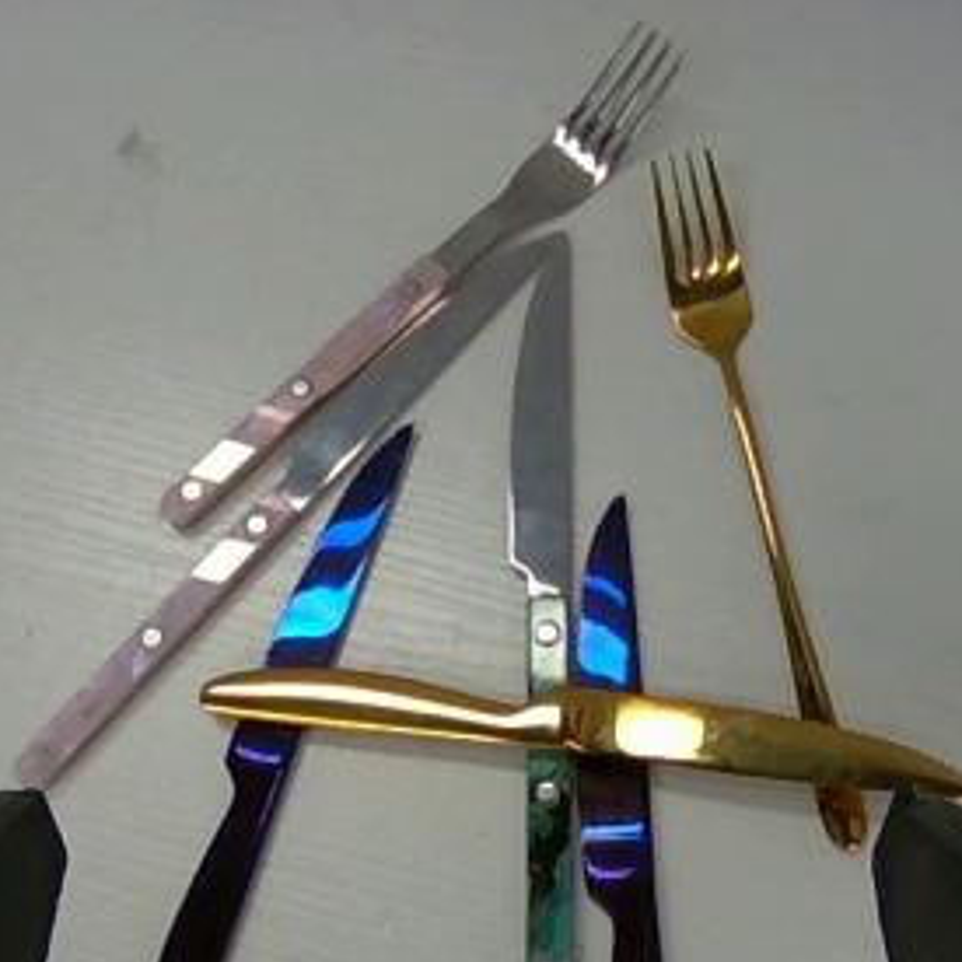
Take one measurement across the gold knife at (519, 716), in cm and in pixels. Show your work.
Actual size: about 20.6 cm
Edge pixels: (212, 680), (952, 768)
Size in pixels = sqrt((952 - 212)^2 + (768 - 680)^2) = 745 px
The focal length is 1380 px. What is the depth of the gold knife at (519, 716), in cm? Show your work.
Distance from the camera = focal length * actual size / size in pixels = 1380 * 20.6 / 745 = 38.2 cm
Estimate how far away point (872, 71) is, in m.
0.433
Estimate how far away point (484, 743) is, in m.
0.389
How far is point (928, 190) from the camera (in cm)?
41.9
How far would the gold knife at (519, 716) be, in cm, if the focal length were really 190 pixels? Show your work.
Distance from the camera = focal length * actual size / size in pixels = 190 * 20.6 / 745 = 5.3 cm
